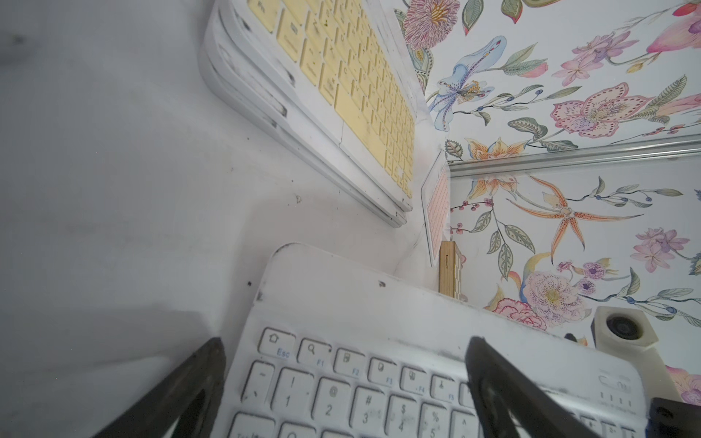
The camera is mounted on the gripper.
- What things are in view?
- A white keyboard, a stack of keyboards with yellow keys on top, a white device with a round dark lens, a small tan block, floral wallpaper and the dark gripper fingers.
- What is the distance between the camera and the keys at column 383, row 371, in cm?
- 11.9cm
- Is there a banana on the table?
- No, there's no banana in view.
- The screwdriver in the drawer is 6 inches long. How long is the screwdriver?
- 6 inches
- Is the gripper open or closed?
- The gripper is open.
